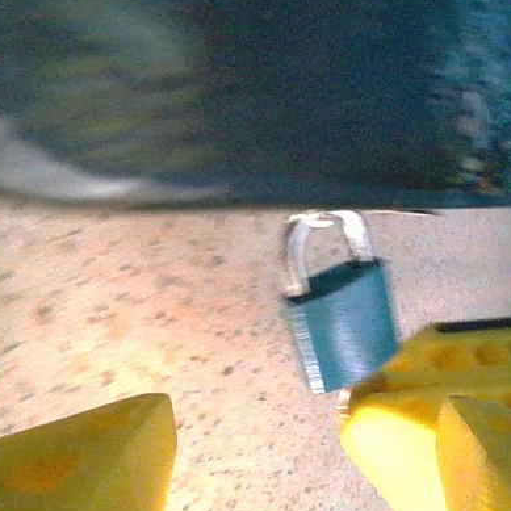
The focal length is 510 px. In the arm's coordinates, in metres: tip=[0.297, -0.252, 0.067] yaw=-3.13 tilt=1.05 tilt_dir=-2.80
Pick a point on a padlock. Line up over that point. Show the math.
Padlock: at (338, 321)
Where the gripper would land: (105, 354)
Offset right in the image ≈ 0.021 m
Offset up in the image ≈ 0.013 m
Image right, in the arm's axes = (cos(yaw), sin(yaw)) = (cos(-3.13), sin(-3.13)) = (-1.000, -0.012)
Image up, in the arm's axes = (-sin(yaw), cos(yaw)) = (0.012, -1.000)
Move = offset right * image right + offset up * image up = 0.021 * (-1.000, -0.012) + 0.013 * (0.012, -1.000) = (-0.021, -0.013) m
Target = tip + move = (0.297, -0.252) + (-0.021, -0.013) = (0.276, -0.265) m
Length of the move = sqrt((-0.021)^2 + (-0.013)^2) = 0.025 m
Lined up before moving (within 0.02 m)? 0.025 >= 0.02, so no
